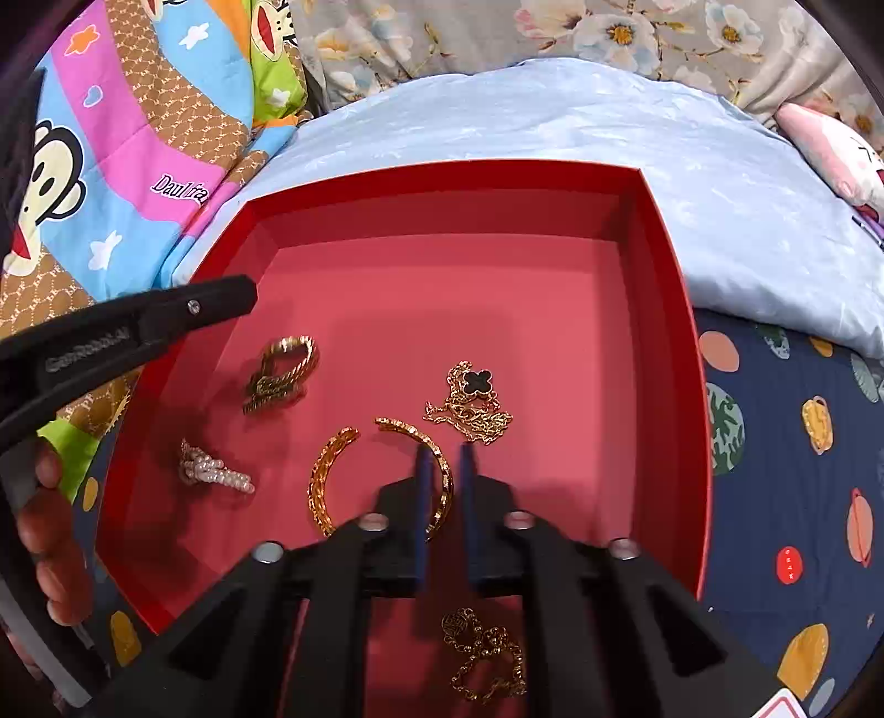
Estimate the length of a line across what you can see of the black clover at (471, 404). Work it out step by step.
Actual size ≈ 2.8 cm
Edges: (459, 431), (488, 370)
Apparent size = √((488 − 459)² + (431 − 370)²) = 68 px
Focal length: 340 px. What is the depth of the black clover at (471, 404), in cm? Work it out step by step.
Distance = focal length × actual size / apparent size = 340 × 2.8 / 68 = 14.0 cm
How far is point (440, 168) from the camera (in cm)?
15.1
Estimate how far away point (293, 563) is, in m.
0.07
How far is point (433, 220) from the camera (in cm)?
18.1
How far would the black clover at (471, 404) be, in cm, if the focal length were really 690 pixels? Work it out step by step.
Distance = focal length × actual size / apparent size = 690 × 2.8 / 68 = 28.4 cm
